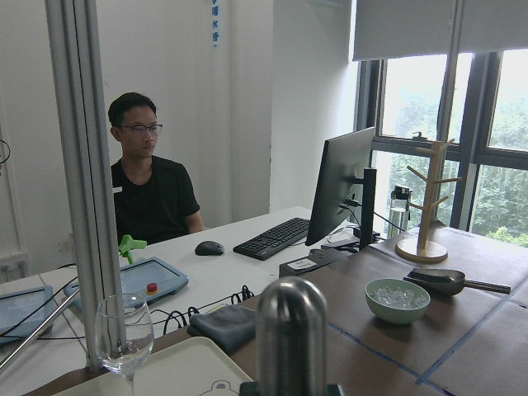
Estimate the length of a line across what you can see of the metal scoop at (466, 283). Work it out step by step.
Physical size ≈ 25.3 cm
Endpoints: (403, 278), (510, 288)
Size in pixels = √((510 − 403)² + (288 − 278)²) = 107 px
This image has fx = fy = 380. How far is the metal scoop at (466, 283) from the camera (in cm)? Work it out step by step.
Distance = focal length × physical size / size in pixels = 380 × 25.3 / 107 = 89.9 cm
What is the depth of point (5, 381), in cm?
78.6
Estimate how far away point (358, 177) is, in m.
1.375
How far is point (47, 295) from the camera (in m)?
1.063
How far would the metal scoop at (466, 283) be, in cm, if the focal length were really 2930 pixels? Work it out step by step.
Distance = focal length × physical size / size in pixels = 2930 × 25.3 / 107 = 692.8 cm
